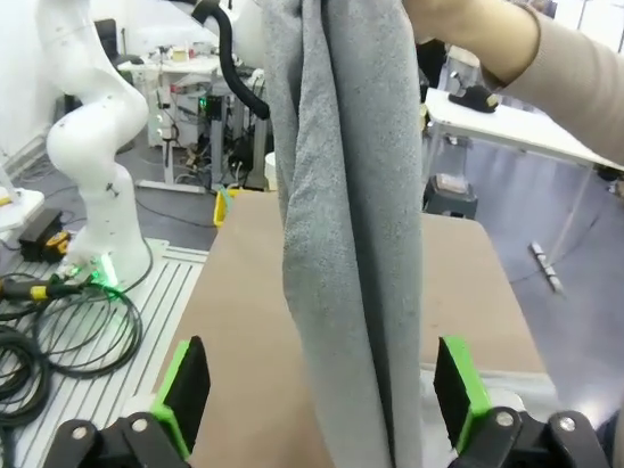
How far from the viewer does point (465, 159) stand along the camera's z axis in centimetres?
367.6

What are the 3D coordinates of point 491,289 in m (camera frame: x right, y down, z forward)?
(0.348, 0.109, 0.747)

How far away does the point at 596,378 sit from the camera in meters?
1.594

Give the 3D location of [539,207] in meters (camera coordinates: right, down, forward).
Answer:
(1.860, -0.217, 3.035)

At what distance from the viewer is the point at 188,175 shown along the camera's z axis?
8.864 ft

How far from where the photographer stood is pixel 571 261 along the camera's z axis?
2.419 m

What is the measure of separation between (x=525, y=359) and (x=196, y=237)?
194.8 cm

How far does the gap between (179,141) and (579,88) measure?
285.3 cm

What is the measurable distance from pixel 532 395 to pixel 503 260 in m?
2.010

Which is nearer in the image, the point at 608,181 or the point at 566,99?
the point at 566,99

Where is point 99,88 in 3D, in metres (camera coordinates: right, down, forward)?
(-0.397, -0.270, 0.667)

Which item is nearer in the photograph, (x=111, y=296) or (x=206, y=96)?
(x=111, y=296)

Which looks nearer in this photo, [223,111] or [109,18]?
[223,111]

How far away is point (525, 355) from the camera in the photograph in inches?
23.87

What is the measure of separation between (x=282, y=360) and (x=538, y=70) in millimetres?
485

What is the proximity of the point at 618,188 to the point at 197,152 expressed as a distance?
161.73 inches

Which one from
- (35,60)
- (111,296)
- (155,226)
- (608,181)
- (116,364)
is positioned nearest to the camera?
(116,364)

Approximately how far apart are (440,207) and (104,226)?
179.9cm

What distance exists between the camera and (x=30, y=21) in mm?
2347

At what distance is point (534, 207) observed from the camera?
3.026m

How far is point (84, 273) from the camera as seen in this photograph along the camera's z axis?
0.787 m

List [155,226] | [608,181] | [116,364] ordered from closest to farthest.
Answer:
[116,364] < [155,226] < [608,181]

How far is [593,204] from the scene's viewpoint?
325.0cm
